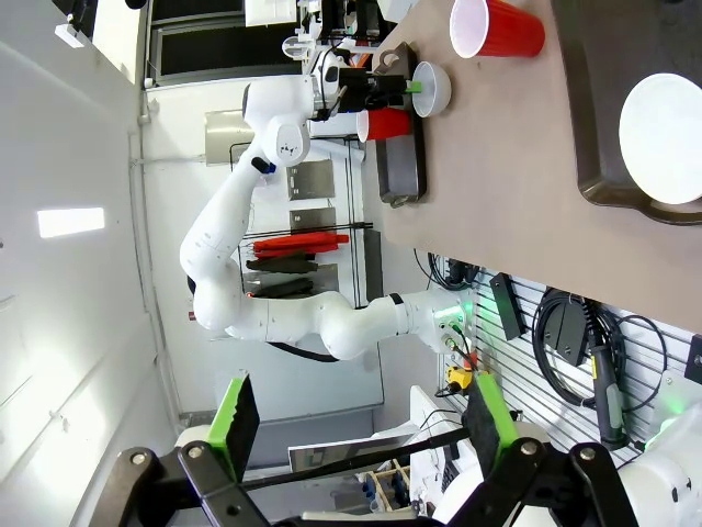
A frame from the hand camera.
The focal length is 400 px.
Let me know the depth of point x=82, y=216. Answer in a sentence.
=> Seen from the camera, point x=82, y=216 lies at a depth of 98 in.
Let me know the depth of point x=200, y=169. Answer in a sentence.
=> Seen from the camera, point x=200, y=169 lies at a depth of 163 in.
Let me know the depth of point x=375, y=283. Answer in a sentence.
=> Seen from the camera, point x=375, y=283 lies at a depth of 181 in.
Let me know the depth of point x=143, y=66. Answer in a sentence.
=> Seen from the camera, point x=143, y=66 lies at a depth of 157 in.
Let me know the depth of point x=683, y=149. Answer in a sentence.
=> Seen from the camera, point x=683, y=149 lies at a depth of 10 in.
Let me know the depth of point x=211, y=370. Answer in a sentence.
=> Seen from the camera, point x=211, y=370 lies at a depth of 161 in.
